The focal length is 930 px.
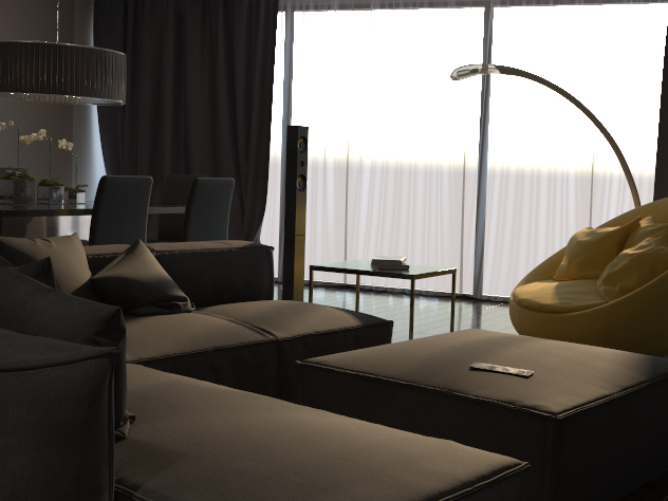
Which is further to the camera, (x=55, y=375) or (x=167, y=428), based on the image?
(x=167, y=428)

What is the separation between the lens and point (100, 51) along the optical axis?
19.3 ft

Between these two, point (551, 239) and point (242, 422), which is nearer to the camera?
point (242, 422)

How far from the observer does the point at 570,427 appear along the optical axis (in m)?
2.60

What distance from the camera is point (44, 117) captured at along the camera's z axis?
28.9 ft

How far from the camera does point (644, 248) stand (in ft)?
15.7

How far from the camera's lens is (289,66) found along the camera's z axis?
27.8 feet

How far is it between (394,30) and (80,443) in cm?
655

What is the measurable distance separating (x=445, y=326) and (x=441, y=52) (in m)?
2.60

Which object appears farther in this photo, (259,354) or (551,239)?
(551,239)

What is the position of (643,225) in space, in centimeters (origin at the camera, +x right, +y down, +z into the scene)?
(179, -14, 523)

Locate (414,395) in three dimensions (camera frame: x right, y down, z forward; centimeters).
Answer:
(25, 45, 290)

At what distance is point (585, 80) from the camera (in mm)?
7193

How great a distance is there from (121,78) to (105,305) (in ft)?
13.7

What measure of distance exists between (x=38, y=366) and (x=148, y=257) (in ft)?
7.47

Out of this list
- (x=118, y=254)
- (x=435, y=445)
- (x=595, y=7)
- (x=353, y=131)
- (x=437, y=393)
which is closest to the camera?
(x=435, y=445)

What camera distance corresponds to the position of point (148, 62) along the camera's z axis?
8883mm

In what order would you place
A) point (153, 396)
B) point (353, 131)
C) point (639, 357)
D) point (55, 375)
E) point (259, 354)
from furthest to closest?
point (353, 131), point (259, 354), point (639, 357), point (153, 396), point (55, 375)

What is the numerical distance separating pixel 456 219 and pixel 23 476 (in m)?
6.26

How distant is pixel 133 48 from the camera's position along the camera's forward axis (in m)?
9.01

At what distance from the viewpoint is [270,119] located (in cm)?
844

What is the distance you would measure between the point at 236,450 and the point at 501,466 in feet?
1.93

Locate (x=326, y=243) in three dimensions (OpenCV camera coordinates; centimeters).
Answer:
(-6, -6, 835)
